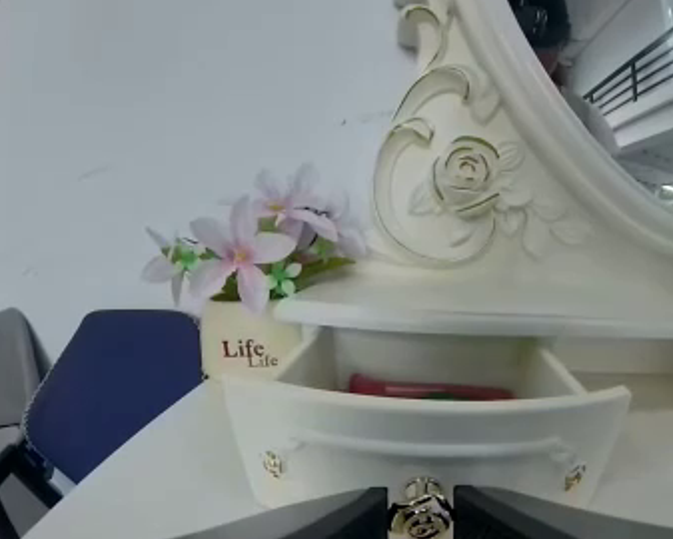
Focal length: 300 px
Operator: How far are point [550, 94] and the shelf seen at [582, 316] from each other in centimetres?
Robot: Approximately 20.7 centimetres.
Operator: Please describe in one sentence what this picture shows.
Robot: The picture shows a gripper at the knob of an open drawer in an ornate white dressing table, with a pot of pale pink flowers beside it and a dark blue chair to the left.
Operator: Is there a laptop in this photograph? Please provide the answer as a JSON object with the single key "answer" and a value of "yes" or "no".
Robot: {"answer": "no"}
Operator: How far is point [658, 436] from me, looking through this camera in centimetres?
Robot: Approximately 11.9 centimetres.
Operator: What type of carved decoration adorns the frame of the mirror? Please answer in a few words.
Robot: A rose with leaves and scrolls
Operator: Give me the depth of the drawer seen at [422, 424]. (in centimetres)
Robot: Approximately 9.0 centimetres.
Operator: how much behind the small metal knob seen at [422, 516] is the shelf seen at [582, 316]
(in centimetres)
Robot: Approximately 5.4 centimetres.
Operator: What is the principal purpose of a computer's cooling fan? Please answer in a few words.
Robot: To prevent components from overheating
